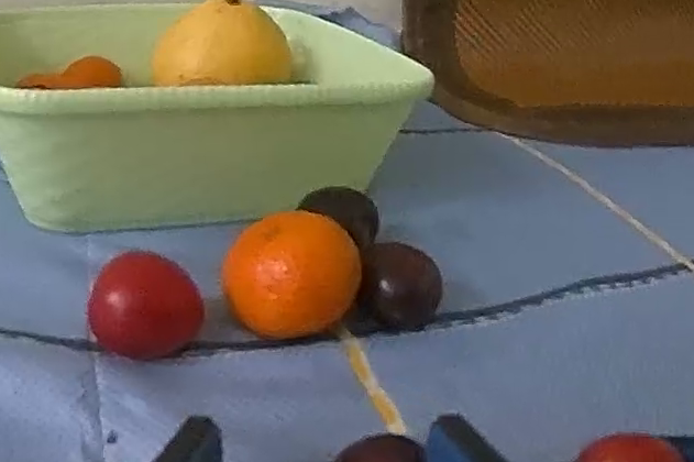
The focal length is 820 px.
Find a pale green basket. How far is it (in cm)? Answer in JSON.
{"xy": [135, 157], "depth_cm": 25.4}
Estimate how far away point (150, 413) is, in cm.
19.4
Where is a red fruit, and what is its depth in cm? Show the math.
Location: (147, 311)
Edges: (91, 292), (203, 322)
Apparent size = √((203 − 91)² + (322 − 292)²) = 116 px
True size ≈ 3.0 cm
Distance from the camera = focal length × true size / apparent size = 820 × 3.0 / 116 = 21.2 cm
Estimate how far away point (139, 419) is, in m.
0.192
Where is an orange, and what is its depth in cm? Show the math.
Location: (294, 266)
Edges: (224, 288), (360, 261)
Apparent size = √((360 − 224)² + (288 − 261)²) = 139 px
True size ≈ 3.8 cm
Distance from the camera = focal length × true size / apparent size = 820 × 3.8 / 139 = 22.4 cm
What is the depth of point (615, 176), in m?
0.385
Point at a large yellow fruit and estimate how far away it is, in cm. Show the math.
Location: (227, 43)
Edges: (158, 40), (286, 40)
Apparent size = 286 − 158 = 128 px
True size ≈ 5.7 cm
Distance from the camera = focal length × true size / apparent size = 820 × 5.7 / 128 = 36.5 cm
